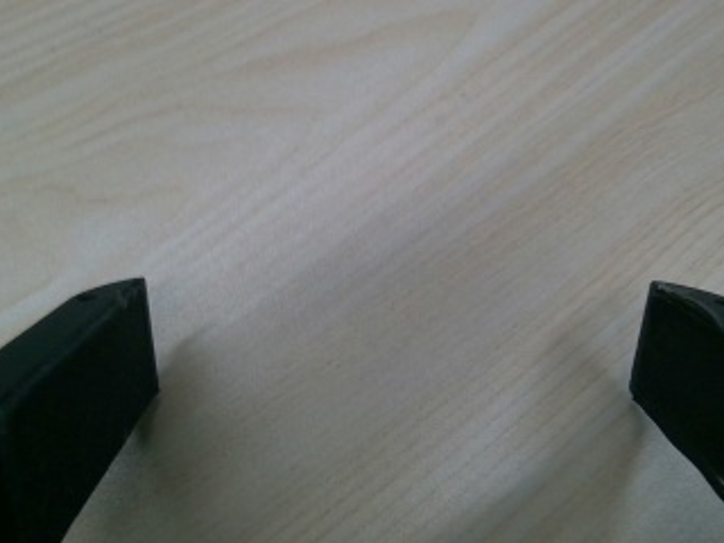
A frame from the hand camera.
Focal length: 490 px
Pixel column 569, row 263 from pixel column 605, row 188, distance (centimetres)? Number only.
2.3
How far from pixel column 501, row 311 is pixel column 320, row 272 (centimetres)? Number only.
4.1
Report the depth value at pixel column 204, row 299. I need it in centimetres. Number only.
10.7
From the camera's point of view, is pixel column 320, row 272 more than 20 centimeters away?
no
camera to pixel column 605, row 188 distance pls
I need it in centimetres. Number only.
12.1
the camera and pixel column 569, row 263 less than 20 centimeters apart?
yes
